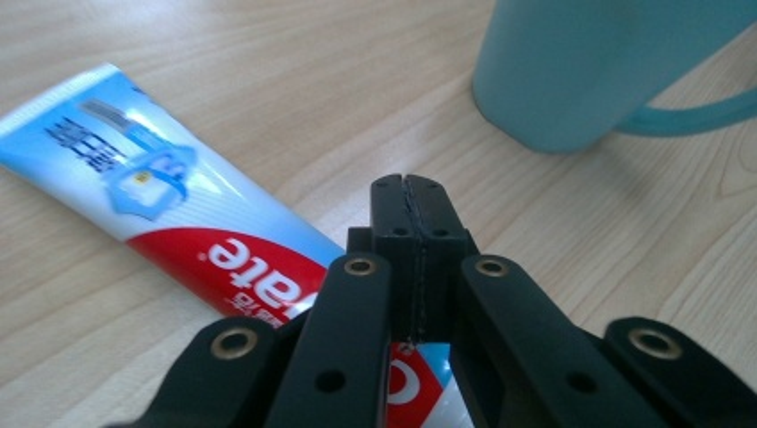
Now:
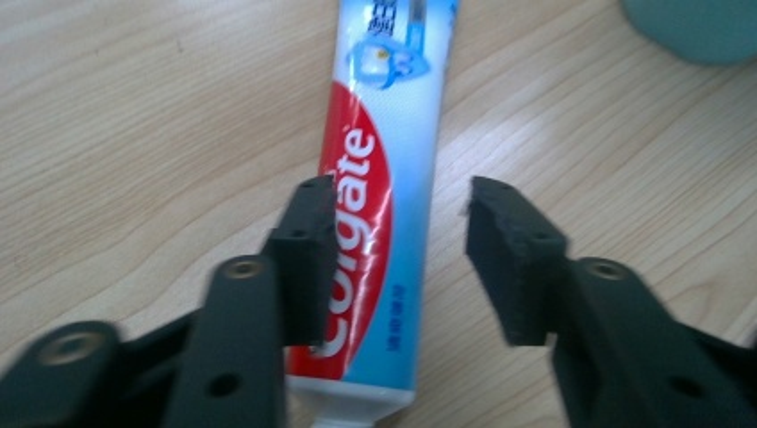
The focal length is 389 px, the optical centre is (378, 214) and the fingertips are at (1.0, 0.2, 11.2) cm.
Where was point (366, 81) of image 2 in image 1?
[163, 207]
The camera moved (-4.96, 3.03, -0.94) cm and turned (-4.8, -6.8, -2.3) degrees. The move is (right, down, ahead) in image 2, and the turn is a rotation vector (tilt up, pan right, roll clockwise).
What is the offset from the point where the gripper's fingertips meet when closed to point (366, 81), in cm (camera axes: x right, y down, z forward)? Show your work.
In image 1: (163, 207)
Lens distortion: small
Corrected for the turn = (163, 207) rotated by (4.8, 6.8, 2.3) degrees = (220, 168)
Disparity in x = 220 − 366 = -146 px
Pixels from centre = 220 − 378 = -158 px
Depth = (focal length × move right − pixels from centre × move ahead) ÷ disparity = (389 × (-4.96) − (-158) × (-0.94)) ÷ (-146) = (-1929.44 − 148.52) ÷ (-146) = -2077.96 ÷ (-146) = 14.2 cm
Right of the camera = (x − centre x) × depth ÷ focal length = (366 − 378) × 14.2 ÷ 389 = -0.4 cm
Down from the camera = (y − centre y) × depth ÷ focal length = (81 − 214) × 14.2 ÷ 389 = -4.9 cm
From the fingertips = (right, down, depth) − fingertips = (-0.4, -4.9, 14.2) − (1.0, 0.2, 11.2) = (-1.4, -5.1, 3.0) cm
Between the fingers? no
